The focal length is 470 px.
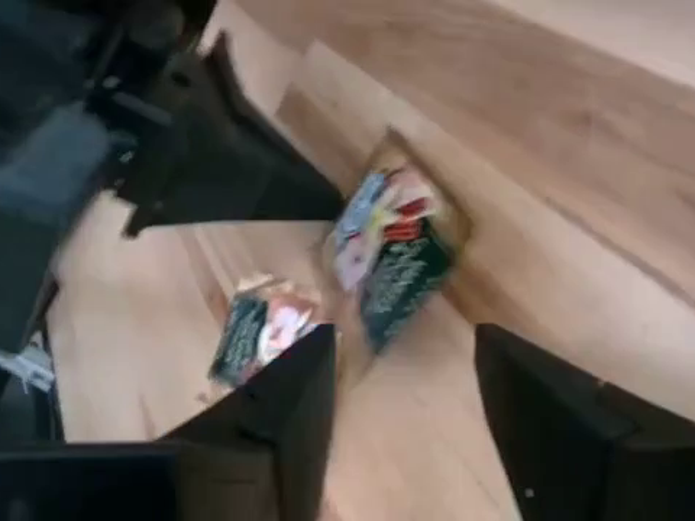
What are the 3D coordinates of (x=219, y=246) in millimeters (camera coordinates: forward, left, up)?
(270, 72, 8)

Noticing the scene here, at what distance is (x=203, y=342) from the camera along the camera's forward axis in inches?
10.40

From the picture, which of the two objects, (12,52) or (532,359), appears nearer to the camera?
(532,359)

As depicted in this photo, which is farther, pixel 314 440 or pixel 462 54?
pixel 462 54

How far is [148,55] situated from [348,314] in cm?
11.5

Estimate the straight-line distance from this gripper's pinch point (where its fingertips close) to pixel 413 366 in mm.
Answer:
59

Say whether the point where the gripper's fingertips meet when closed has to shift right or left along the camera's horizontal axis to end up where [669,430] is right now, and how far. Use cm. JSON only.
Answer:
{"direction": "right", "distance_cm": 2.6}

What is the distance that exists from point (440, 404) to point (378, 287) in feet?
0.15

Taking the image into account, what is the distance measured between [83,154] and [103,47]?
5.5 cm

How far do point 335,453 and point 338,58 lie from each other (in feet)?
0.57

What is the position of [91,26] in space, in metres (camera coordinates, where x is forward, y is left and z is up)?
(0.140, 0.074, 0.068)

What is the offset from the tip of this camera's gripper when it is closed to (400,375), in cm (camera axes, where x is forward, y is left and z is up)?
(5.8, -0.3, -2.3)

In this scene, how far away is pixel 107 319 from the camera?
0.37 m

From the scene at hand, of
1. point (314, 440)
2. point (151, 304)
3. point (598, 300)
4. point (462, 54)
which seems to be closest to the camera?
point (314, 440)

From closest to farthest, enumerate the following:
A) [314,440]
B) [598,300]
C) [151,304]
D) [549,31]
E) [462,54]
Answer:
1. [314,440]
2. [598,300]
3. [549,31]
4. [462,54]
5. [151,304]

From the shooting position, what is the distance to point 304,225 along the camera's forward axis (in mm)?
219

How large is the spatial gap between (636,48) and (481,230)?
68mm

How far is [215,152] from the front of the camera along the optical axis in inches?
6.40

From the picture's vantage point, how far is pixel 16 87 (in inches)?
5.39

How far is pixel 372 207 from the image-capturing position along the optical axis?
0.18m

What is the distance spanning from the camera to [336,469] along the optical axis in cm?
18.1

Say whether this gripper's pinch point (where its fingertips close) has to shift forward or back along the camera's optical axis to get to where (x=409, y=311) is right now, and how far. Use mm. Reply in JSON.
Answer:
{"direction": "forward", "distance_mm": 51}

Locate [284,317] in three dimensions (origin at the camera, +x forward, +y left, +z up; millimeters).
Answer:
(210, 28, -25)

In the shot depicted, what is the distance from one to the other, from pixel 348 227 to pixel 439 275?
0.05 meters

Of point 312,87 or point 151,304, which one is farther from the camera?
point 151,304

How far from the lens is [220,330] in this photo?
254mm

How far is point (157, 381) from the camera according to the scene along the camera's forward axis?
29.7cm
